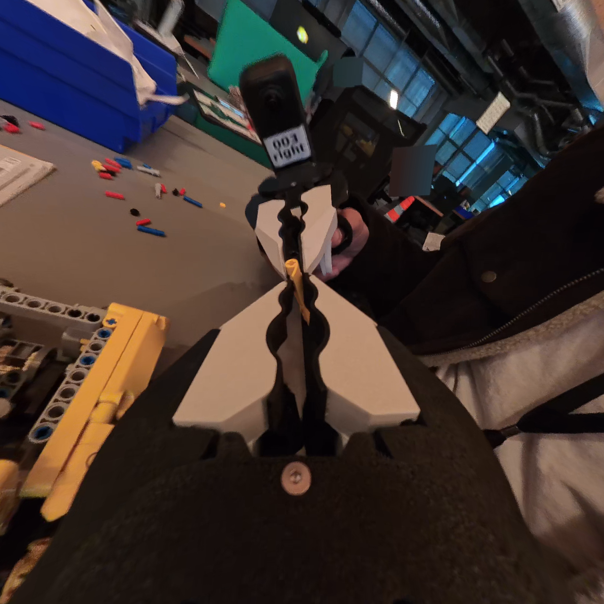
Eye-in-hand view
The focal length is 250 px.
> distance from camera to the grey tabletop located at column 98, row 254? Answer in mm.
211 millimeters
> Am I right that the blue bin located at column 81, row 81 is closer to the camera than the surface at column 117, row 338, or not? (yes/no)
no
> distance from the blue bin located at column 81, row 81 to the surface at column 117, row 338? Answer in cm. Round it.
33 centimeters
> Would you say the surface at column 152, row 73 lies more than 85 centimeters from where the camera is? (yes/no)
no
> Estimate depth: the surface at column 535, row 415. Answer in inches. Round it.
9 inches
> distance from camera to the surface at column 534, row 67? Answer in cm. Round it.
378 centimeters
